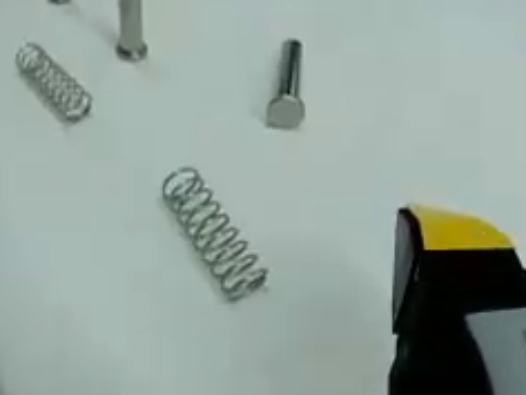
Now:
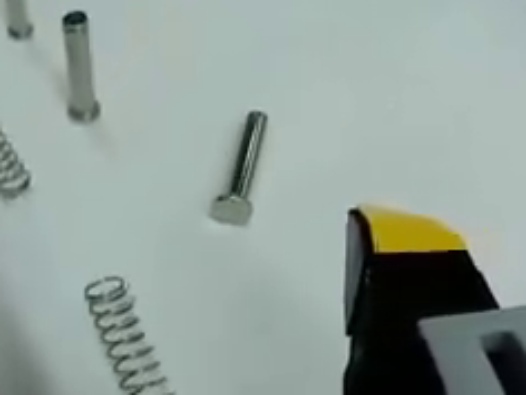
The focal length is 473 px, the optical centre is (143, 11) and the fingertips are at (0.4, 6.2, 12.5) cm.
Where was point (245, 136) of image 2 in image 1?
[289, 57]
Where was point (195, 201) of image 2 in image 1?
[247, 111]
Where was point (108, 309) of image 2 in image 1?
[184, 204]
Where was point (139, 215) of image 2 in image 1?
[198, 125]
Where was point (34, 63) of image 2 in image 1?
[77, 19]
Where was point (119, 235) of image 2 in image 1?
[183, 142]
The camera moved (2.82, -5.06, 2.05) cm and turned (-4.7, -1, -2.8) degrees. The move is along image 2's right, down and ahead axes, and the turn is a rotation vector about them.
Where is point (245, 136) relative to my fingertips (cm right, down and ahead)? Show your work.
In image 1: (289, 57)
Lens distortion: small
Without the rotation = (289, 57) rotated by (4.7, 1, 2.8) degrees = (296, 25)
Disparity in y = 25 - 136 = -111 px
Pixels from centre = 25 - 11 = 14 px
Depth = (focal length * move down - pixels from centre * move ahead) / disparity = (473 * (-5.06) - 14 * 2.05) / (-111) = (-2393.38 - 28.7) / (-111) = -2422.08 / (-111) = 21.8 cm
Right of the camera ~ 4.9 cm
Down from the camera ~ 6.0 cm
Offset = (right, down, depth) - fingertips = (4.9, 6.0, 21.8) - (0.4, 6.2, 12.5) = (4.5, -0.2, 9.3) cm
Would the fingertips close on that exact spot? no
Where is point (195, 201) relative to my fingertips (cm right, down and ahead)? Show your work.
In image 1: (247, 111)
Lens distortion: noticeable, but triangulation still works here
Without the rotation = (247, 111) rotated by (4.7, 1, 2.8) degrees = (250, 76)
Disparity in y = 76 - 201 = -125 px
Pixels from centre = 76 - 11 = 65 px
Depth = (focal length * move down - pixels from centre * move ahead) / disparity = (473 * (-5.06) - 65 * 2.05) / (-125) = (-2393.38 - 133.25) / (-125) = -2526.63 / (-125) = 20.2 cm
Right of the camera ~ 2.3 cm
Down from the camera ~ 8.6 cm
Offset = (right, down, depth) - fingertips = (2.3, 8.6, 20.2) - (0.4, 6.2, 12.5) = (1.9, 2.4, 7.7) cm
Would the fingertips close on that exact spot? no
